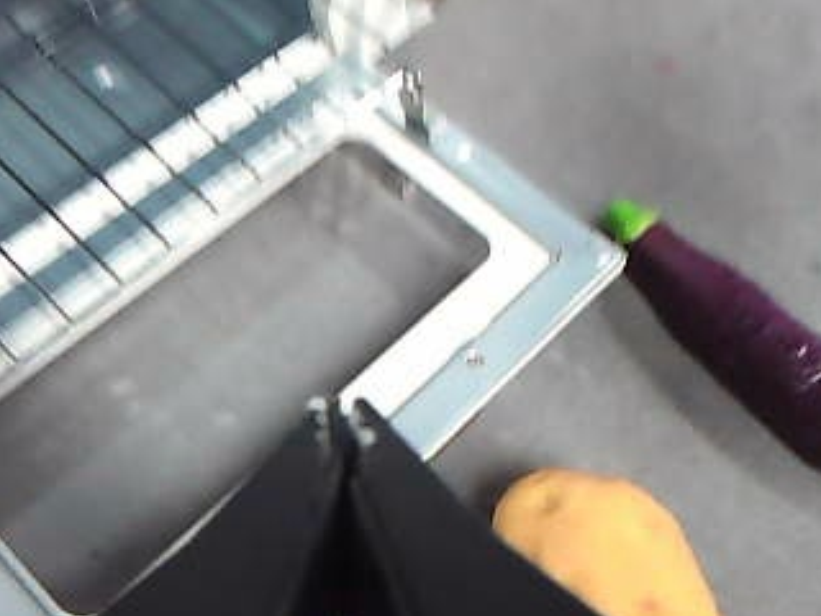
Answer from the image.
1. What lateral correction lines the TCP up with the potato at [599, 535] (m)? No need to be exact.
Right: 0.09 metres
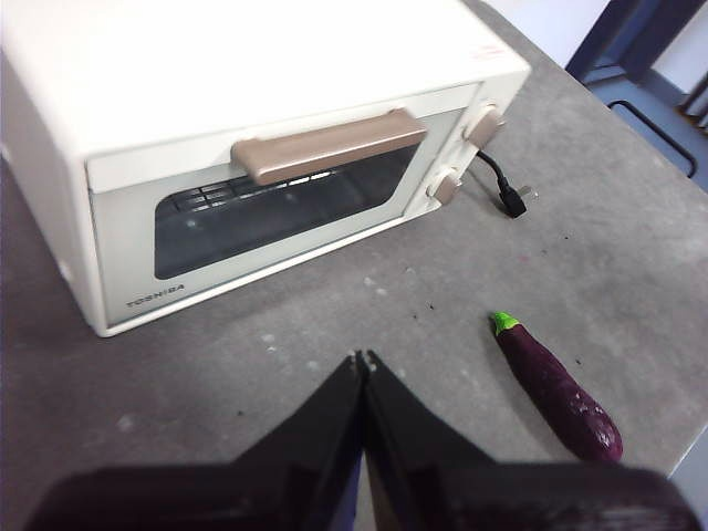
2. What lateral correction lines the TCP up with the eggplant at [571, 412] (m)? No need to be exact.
Right: 0.19 metres
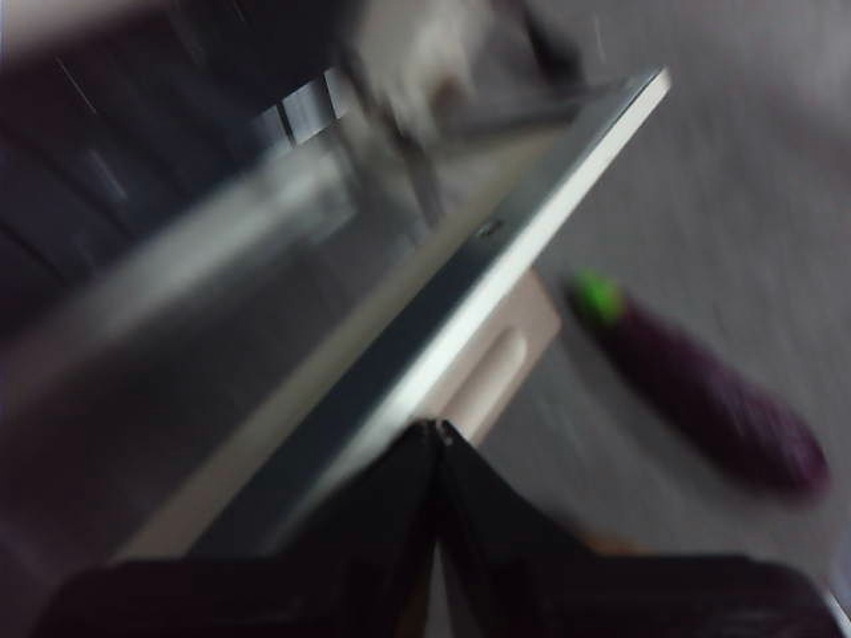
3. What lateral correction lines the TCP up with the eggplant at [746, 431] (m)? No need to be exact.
Right: 0.16 metres
